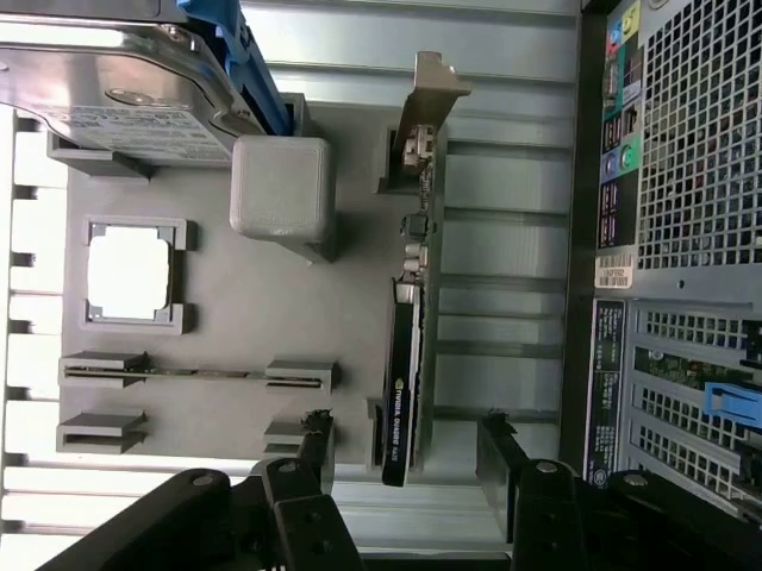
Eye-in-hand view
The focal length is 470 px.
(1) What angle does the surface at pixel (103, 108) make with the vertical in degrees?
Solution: 1
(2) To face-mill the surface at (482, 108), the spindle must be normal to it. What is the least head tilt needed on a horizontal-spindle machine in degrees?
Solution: 90
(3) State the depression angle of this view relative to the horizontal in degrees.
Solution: 89
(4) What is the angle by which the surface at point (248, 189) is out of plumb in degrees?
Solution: 85
